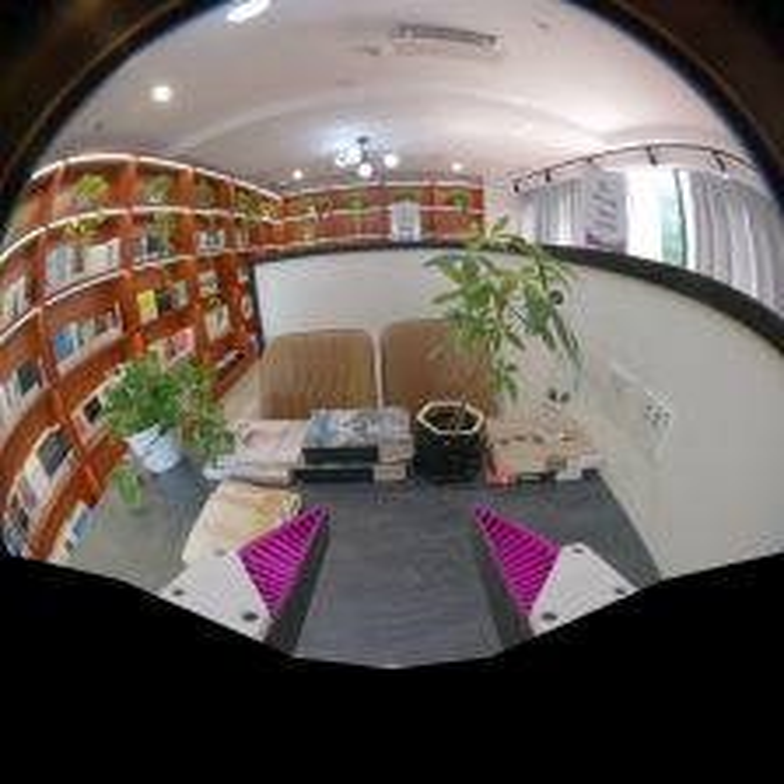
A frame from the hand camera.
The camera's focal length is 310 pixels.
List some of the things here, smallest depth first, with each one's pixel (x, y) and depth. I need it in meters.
- white banner: [603, 194], 0.449 m
- book: [236, 512], 0.457 m
- white wall socket: [617, 397], 0.474 m
- potted plant: [162, 414], 0.534 m
- book: [323, 470], 0.570 m
- book: [516, 449], 0.571 m
- book: [369, 432], 0.591 m
- brown leather chair: [334, 369], 1.058 m
- brown leather chair: [411, 372], 1.139 m
- potted plant: [204, 194], 1.973 m
- ceiling light fixture: [362, 155], 2.061 m
- potted plant: [456, 197], 3.976 m
- potted plant: [358, 204], 4.086 m

